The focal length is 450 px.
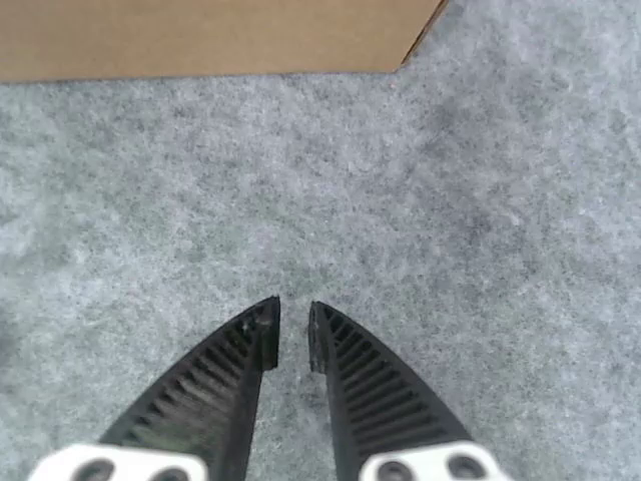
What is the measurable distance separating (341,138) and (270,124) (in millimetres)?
29

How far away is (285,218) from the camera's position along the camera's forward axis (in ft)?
0.590

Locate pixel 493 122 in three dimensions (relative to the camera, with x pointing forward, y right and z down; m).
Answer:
(0.192, 0.074, -0.049)

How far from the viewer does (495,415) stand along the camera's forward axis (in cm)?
17.9

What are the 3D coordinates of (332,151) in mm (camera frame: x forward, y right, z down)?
(184, 6, -35)

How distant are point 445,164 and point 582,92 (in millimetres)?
70

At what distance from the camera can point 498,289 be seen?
18.4 cm

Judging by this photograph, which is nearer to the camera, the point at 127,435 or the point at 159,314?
the point at 127,435

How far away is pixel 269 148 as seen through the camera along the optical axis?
0.182 m

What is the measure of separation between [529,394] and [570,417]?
1.9cm

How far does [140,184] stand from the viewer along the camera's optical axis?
175 millimetres

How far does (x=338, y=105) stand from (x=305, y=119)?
0.015 metres

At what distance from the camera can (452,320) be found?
181mm

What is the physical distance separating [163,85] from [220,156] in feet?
0.119

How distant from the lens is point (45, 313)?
165mm

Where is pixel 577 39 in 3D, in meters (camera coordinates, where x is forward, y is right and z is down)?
(0.199, 0.114, -0.087)

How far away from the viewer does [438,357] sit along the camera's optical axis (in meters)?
0.179

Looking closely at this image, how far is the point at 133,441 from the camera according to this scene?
0.082m

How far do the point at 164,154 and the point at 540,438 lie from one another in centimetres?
18.5

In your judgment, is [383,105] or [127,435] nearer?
[127,435]

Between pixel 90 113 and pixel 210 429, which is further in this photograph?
pixel 90 113
